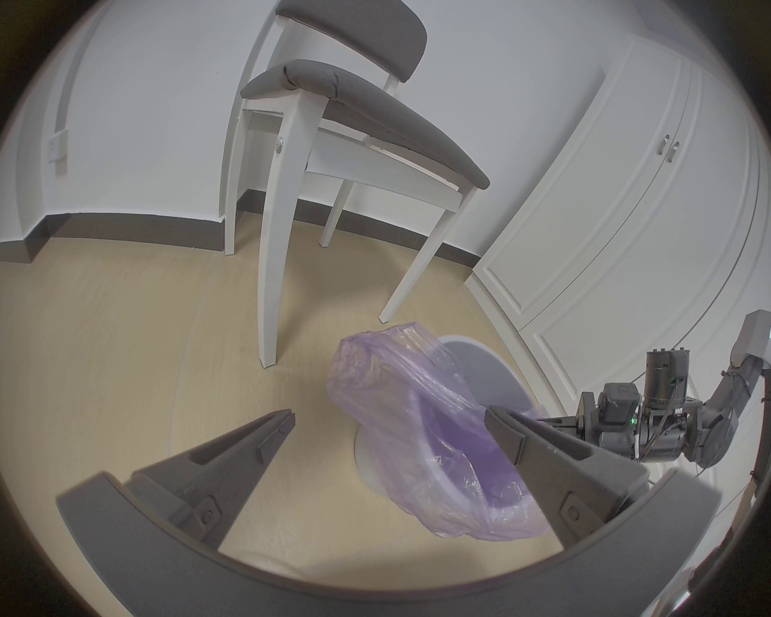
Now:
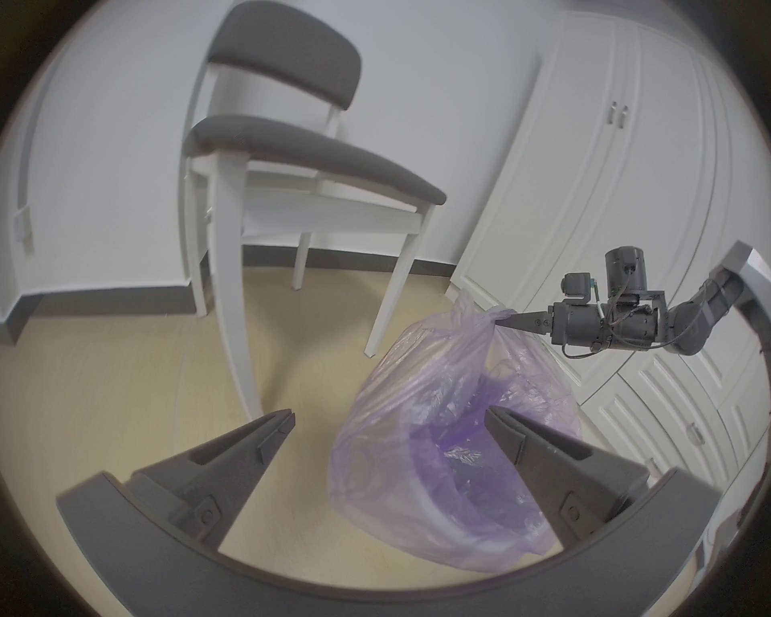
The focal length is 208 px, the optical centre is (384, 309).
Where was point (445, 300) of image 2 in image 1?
[464, 288]
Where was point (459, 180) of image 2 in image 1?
[502, 174]
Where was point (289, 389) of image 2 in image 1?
[303, 336]
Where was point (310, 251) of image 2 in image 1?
[343, 213]
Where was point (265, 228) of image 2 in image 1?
[326, 169]
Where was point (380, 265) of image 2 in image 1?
[408, 241]
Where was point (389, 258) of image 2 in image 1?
[417, 235]
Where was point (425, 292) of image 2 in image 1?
[445, 276]
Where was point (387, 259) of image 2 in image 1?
[415, 236]
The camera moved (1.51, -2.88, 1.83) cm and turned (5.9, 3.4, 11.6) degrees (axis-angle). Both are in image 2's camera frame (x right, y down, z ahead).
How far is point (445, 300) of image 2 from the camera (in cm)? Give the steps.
Match in image 1: (464, 288)
Lens distortion: small
Without the rotation = (464, 288) rotated by (-5.9, -3.4, -11.6) degrees = (446, 296)
Parallax in y = 296 − 300 = -4 px, too small to triangulate
Estimated depth ≈ 103.8 cm
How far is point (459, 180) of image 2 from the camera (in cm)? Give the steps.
Match in image 1: (502, 174)
Lens distortion: too large to triangulate
Estimated depth ≈ 91.6 cm
